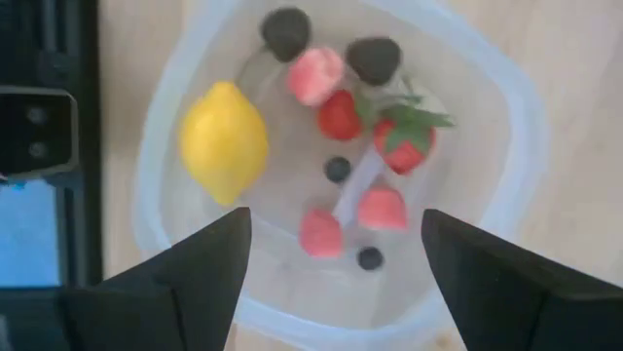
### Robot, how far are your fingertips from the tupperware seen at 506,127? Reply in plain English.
Distance from the claw tips to the tupperware seen at 506,127 is estimated at 13.3 cm.

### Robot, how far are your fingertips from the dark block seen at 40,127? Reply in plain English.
Distance from the claw tips to the dark block seen at 40,127 is estimated at 16.5 cm.

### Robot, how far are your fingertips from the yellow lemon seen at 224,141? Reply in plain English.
Distance from the claw tips to the yellow lemon seen at 224,141 is estimated at 7.2 cm.

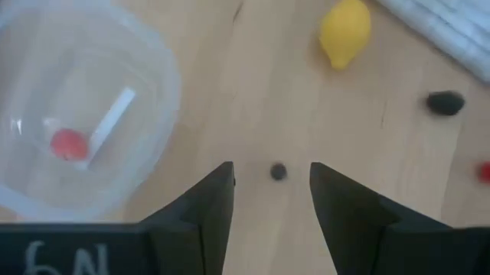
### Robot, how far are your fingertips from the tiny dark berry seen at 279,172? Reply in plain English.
Distance from the claw tips to the tiny dark berry seen at 279,172 is estimated at 12.3 cm.

